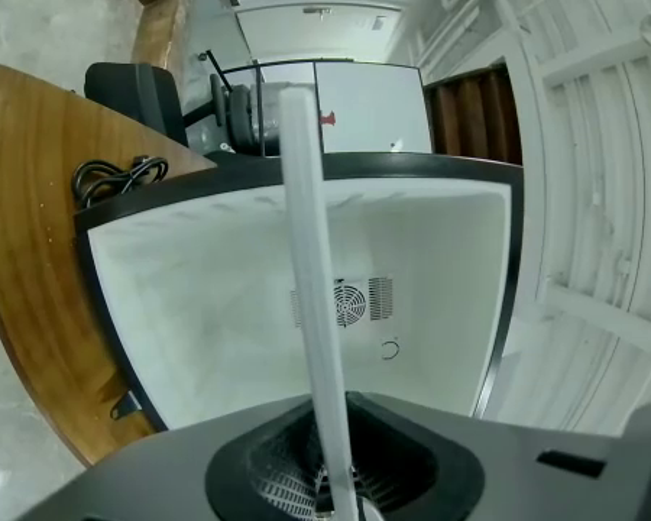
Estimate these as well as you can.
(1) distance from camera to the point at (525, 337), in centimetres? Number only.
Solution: 130.2
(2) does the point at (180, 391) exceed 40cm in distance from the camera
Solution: No.
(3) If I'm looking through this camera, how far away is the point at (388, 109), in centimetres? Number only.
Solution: 155.6
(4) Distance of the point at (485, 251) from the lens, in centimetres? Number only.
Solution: 19.3
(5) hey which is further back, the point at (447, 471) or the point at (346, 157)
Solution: point at (346, 157)
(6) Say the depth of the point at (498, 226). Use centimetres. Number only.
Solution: 17.8
